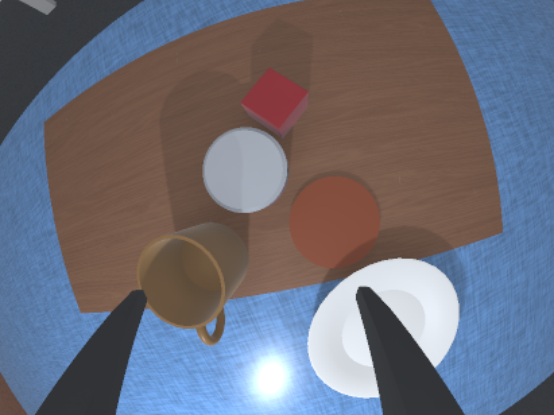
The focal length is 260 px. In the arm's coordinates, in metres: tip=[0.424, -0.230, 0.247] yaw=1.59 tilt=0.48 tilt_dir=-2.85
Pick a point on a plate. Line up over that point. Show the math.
Plate: pixel (409, 301)
Spot straight below the gripper: (278, 239)
Error right in the image ≈ 0.155 m
Error up in the image ≈ -0.075 m
Image right, in the arm's axes = (cos(yaw), sin(yaw)) = (cos(1.59), sin(1.59)) = (-0.019, 1.000)
Image up, in the arm's axes = (-sin(yaw), cos(yaw)) = (-1.000, -0.019)
Move = error right × image right + error up × image up = 0.155 × (-0.019, 1.000) + (-0.075) × (-1.000, -0.019) = (0.072, 0.156) m
New position = tip + move = (0.424, -0.230) + (0.072, 0.156) = (0.496, -0.074) m
Length of the move = √(0.072² + 0.156²) = 0.172 m
Lined up before the move (within 0.02 m)? 0.172 ≥ 0.02, so no
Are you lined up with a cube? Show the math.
Cube: pixel (275, 103)
Spot straight below the gripper: (278, 239)
Error right in the image ≈ 0.005 m
Error up in the image ≈ 0.134 m
Image right, in the arm's axes = (cos(yaw), sin(yaw)) = (cos(1.59), sin(1.59)) = (-0.019, 1.000)
Image up, in the arm's axes = (-sin(yaw), cos(yaw)) = (-1.000, -0.019)
Move = error right × image right + error up × image up = 0.005 × (-0.019, 1.000) + 0.134 × (-1.000, -0.019) = (-0.134, 0.002) m
New position = tip + move = (0.424, -0.230) + (-0.134, 0.002) = (0.290, -0.228) m
Length of the move = √((-0.134)² + 0.002²) = 0.134 m
Lined up (within 0.02 m)? 0.134 ≥ 0.02, so no
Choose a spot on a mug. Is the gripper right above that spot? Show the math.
Mug: pixel (193, 276)
Spot straight below the gripper: (278, 239)
Error right in the image ≈ -0.102 m
Error up in the image ≈ -0.045 m
Image right, in the arm's axes = (cos(yaw), sin(yaw)) = (cos(1.59), sin(1.59)) = (-0.019, 1.000)
Image up, in the arm's axes = (-sin(yaw), cos(yaw)) = (-1.000, -0.019)
Move = error right × image right + error up × image up = -0.102 × (-0.019, 1.000) + (-0.045) × (-1.000, -0.019) = (0.047, -0.101) m
New position = tip + move = (0.424, -0.230) + (0.047, -0.101) = (0.471, -0.331) m
Length of the move = √(0.047² + (-0.101)²) = 0.111 m
Lined up (within 0.02 m)? 0.111 ≥ 0.02, so no
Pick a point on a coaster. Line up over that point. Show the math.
Coaster: pixel (334, 221)
Spot straight below the gripper: (278, 239)
Error right in the image ≈ 0.060 m
Error up in the image ≈ 0.019 m
Image right, in the arm's axes = (cos(yaw), sin(yaw)) = (cos(1.59), sin(1.59)) = (-0.019, 1.000)
Image up, in the arm's axes = (-sin(yaw), cos(yaw)) = (-1.000, -0.019)
Move = error right × image right + error up × image up = 0.060 × (-0.019, 1.000) + 0.019 × (-1.000, -0.019) = (-0.020, 0.060) m
New position = tip + move = (0.424, -0.230) + (-0.020, 0.060) = (0.404, -0.170) m
Length of the move = √((-0.020)² + 0.060²) = 0.063 m
Lined up before the move (within 0.02 m)? 0.063 ≥ 0.02, so no
